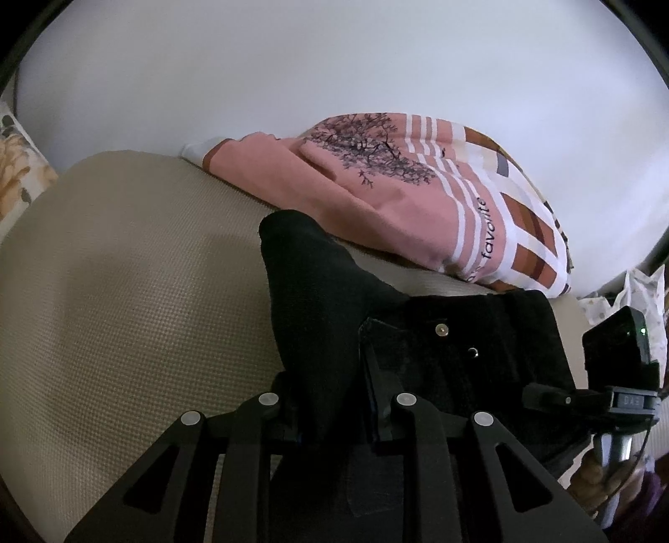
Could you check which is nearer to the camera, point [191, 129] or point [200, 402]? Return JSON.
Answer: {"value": "point [200, 402]"}
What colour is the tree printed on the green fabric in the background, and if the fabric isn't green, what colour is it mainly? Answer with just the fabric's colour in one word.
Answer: Pink
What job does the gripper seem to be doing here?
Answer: It seems to be picking up or handling a black garment on a beige cushioned surface.
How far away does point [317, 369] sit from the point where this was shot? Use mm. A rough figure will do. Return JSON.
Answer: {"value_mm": 94}
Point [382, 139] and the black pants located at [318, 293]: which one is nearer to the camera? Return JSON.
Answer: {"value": "black pants located at [318, 293]"}
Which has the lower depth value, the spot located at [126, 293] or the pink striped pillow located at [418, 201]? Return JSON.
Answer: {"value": "spot located at [126, 293]"}
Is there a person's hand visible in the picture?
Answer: Yes, at the lower right.
